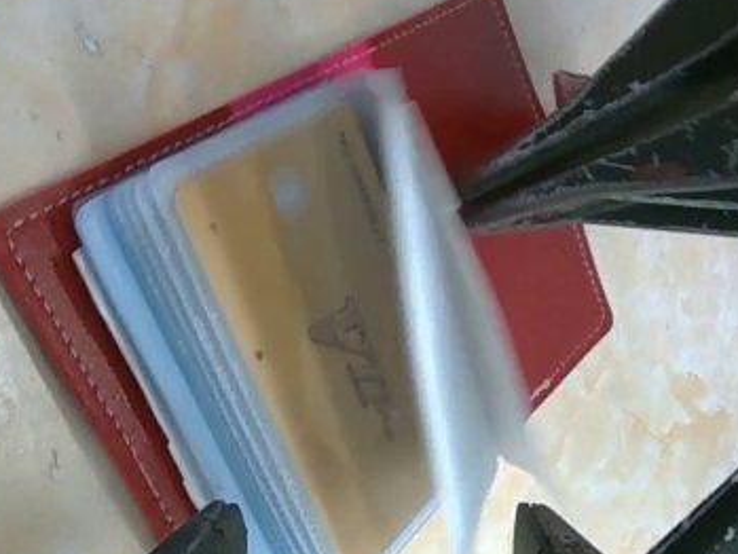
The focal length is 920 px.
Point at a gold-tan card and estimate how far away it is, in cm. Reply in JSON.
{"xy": [284, 208], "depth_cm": 17.4}
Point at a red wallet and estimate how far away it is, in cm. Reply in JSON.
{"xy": [451, 53], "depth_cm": 22.9}
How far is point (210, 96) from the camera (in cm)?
18.2
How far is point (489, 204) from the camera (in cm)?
21.6
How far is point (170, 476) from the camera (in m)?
0.170
